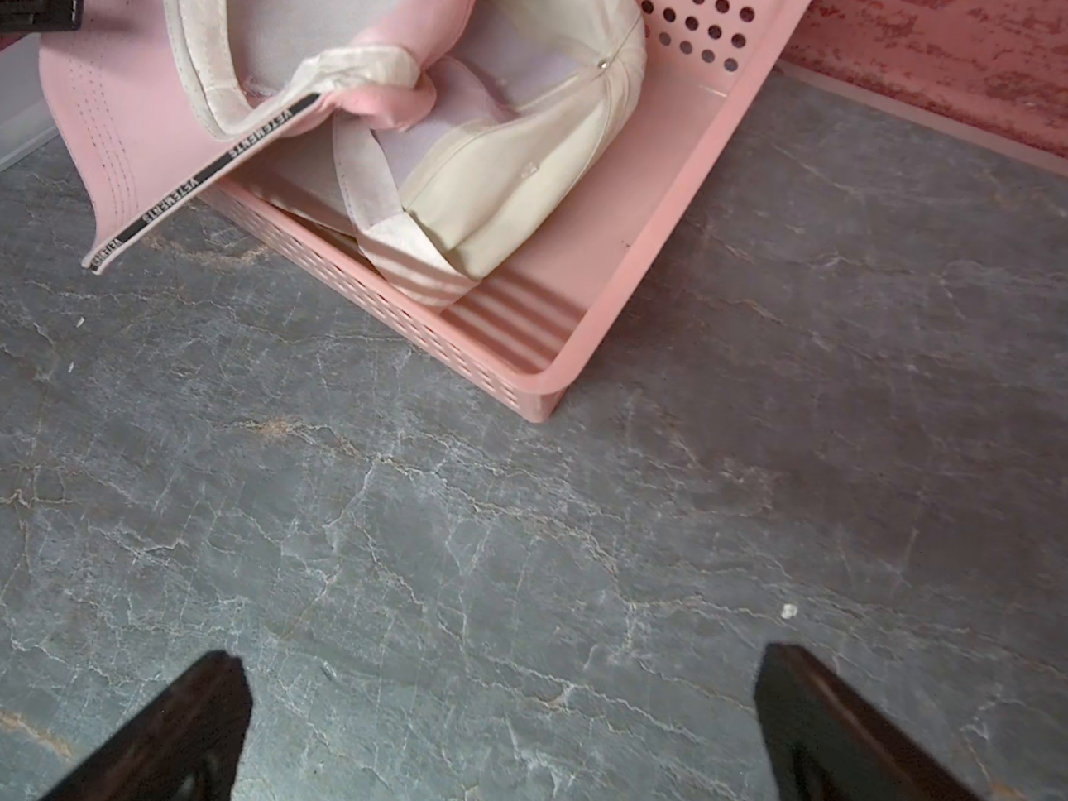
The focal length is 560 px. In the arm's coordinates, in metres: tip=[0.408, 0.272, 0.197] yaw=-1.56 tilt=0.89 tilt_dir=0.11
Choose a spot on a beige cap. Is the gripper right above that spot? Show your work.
Beige cap: at (529, 163)
Spot straight below the gripper: (545, 652)
Error right in the picture ~ 0.002 m
Error up in the picture ~ 0.200 m
Picture right, in the arm's axes = (cos(yaw), sin(yaw)) = (cos(-1.56), sin(-1.56)) = (0.011, -1.000)
Picture up, in the arm's axes = (-sin(yaw), cos(yaw)) = (1.000, 0.011)
Move = error right * picture right + error up * picture up = 0.002 * (0.011, -1.000) + 0.200 * (1.000, 0.011) = (0.200, 0.000) m
New position = tip + move = (0.408, 0.272) + (0.200, 0.000) = (0.608, 0.272) m
Distance to move = sqrt(0.200**2 + 0.000**2) = 0.200 m
Lined up (within 0.02 m)? 0.200 >= 0.02, so no
